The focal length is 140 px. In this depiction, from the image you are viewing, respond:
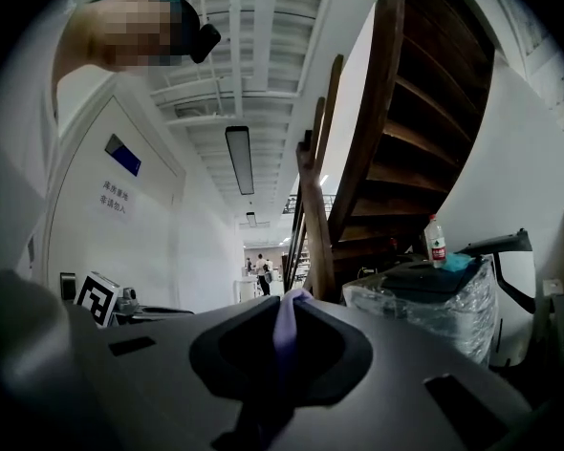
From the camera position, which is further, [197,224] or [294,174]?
[294,174]

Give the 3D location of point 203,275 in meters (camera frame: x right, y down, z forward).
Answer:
(-1.001, 0.633, 1.651)

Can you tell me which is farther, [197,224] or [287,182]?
[287,182]

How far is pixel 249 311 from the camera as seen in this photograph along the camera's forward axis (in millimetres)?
77

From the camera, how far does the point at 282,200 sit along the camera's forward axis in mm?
2925

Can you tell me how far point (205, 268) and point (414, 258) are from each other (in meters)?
2.33

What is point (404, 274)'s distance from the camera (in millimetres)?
468

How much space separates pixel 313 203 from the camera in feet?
3.97

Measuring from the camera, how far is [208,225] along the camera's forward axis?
203.0cm

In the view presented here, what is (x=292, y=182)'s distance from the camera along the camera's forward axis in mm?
2182

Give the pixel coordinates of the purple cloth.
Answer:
[286,331]

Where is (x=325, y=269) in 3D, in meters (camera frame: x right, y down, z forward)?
(0.339, 0.348, 1.074)

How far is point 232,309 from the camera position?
78 mm

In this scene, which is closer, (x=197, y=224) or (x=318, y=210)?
(x=318, y=210)

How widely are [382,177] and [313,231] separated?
2.112 feet

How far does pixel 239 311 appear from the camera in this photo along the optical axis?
7.4 cm

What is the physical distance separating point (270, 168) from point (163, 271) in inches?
75.04

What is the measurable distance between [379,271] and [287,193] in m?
1.94
